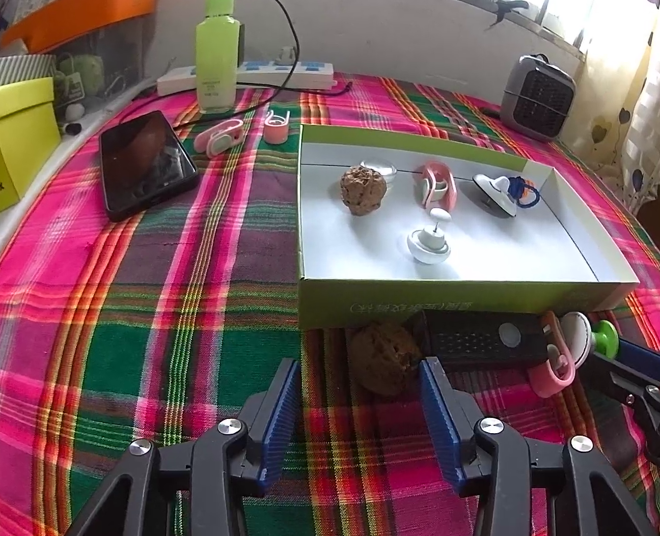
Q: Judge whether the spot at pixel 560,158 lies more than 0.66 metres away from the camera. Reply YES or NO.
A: NO
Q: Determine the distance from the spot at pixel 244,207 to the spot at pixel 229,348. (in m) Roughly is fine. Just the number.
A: 0.10
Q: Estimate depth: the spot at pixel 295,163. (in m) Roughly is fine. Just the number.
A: 0.24
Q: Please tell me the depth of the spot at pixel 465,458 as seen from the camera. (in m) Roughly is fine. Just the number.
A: 0.06
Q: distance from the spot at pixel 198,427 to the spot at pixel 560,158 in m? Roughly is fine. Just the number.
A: 0.55
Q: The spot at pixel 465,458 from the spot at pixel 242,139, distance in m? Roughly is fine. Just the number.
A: 0.28
